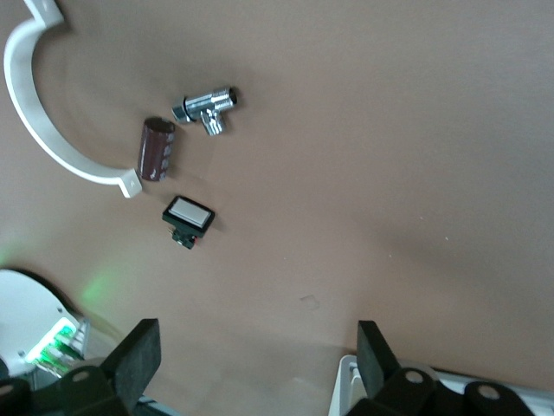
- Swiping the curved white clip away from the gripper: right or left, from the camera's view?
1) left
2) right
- 1
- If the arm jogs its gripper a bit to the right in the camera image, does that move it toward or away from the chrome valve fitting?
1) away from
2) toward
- 1
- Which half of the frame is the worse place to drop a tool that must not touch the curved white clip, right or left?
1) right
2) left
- 2
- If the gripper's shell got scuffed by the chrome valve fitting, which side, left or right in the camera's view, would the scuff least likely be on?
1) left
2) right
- 2
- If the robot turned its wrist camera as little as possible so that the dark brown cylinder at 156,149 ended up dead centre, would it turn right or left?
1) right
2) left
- 2
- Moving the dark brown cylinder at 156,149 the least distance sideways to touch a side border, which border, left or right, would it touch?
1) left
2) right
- 1
